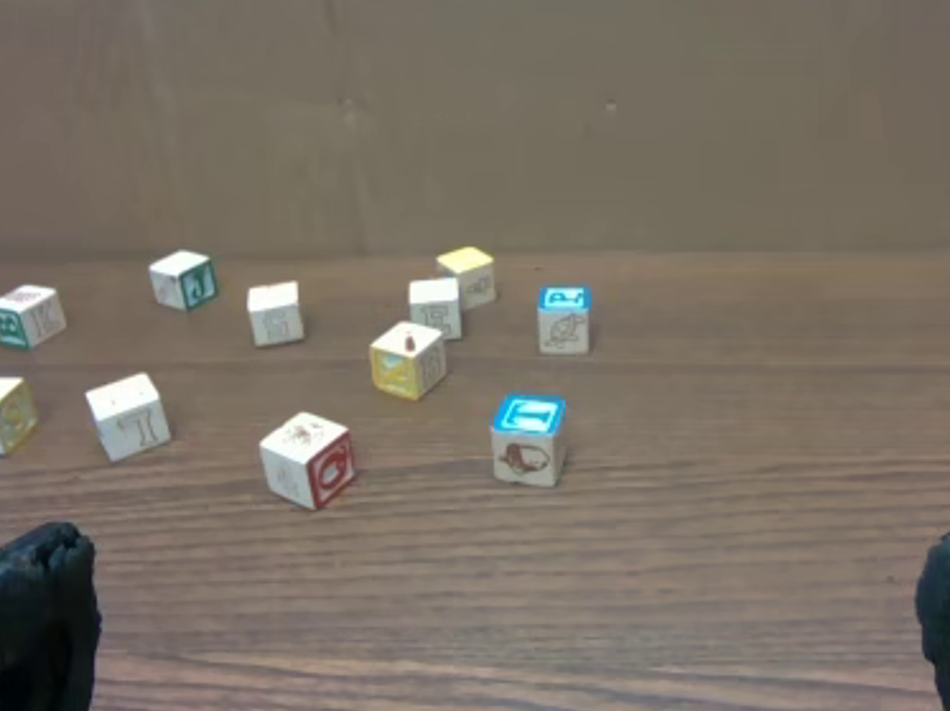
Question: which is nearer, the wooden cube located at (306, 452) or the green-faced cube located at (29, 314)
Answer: The wooden cube.

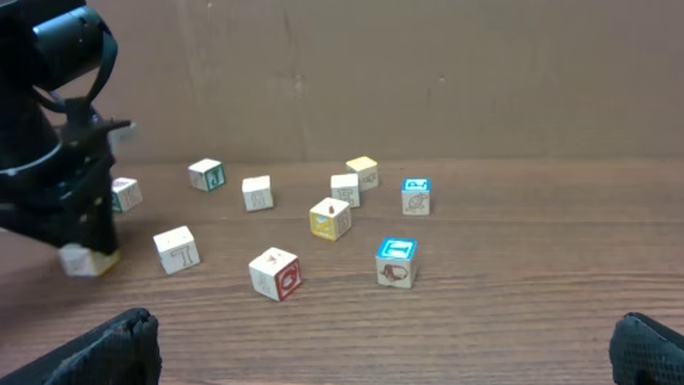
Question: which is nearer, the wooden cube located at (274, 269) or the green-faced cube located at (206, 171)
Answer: The wooden cube.

